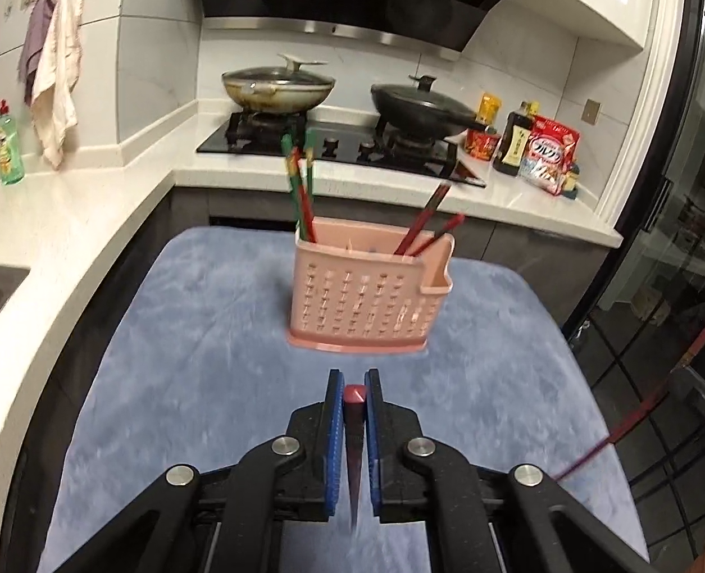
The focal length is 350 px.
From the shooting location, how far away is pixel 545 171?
1.01 meters

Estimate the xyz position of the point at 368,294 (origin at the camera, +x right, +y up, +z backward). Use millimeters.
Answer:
(17, -8, -382)

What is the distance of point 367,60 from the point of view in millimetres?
1042

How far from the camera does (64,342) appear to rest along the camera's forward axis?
12.37 inches

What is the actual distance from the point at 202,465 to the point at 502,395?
1.231 feet

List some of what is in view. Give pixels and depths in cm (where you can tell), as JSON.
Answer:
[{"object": "pink perforated utensil holder", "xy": [370, 292], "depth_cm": 38.1}, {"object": "white counter", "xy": [72, 239], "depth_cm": 40.8}, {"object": "green soap bottle", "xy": [9, 146]}, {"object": "blue mat", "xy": [218, 374], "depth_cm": 36.6}, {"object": "dark red chopstick", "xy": [354, 447], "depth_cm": 11.8}]

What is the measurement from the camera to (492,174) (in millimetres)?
1025

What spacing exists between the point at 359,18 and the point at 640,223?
1165mm

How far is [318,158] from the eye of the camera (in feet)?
2.61

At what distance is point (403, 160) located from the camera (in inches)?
34.85

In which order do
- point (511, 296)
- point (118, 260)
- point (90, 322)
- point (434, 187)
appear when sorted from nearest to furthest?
point (90, 322), point (118, 260), point (511, 296), point (434, 187)

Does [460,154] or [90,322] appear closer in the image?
[90,322]

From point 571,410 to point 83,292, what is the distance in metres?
0.71

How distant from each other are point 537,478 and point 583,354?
1796mm

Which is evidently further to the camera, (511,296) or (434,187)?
(434,187)

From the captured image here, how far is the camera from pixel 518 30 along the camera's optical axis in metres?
0.95

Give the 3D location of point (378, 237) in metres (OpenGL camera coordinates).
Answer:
(0.032, 0.059, -0.410)

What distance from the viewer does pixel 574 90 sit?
40.97 inches
